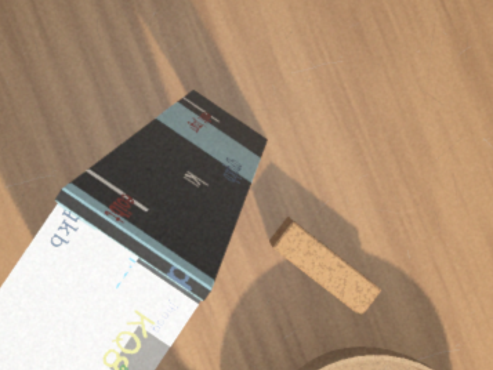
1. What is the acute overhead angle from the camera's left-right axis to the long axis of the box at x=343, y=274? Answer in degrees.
38
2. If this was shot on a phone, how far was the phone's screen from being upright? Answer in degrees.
87
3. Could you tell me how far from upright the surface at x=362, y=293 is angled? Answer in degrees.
90
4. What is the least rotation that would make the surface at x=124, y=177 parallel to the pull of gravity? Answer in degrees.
14
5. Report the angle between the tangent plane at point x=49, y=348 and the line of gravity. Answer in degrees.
90
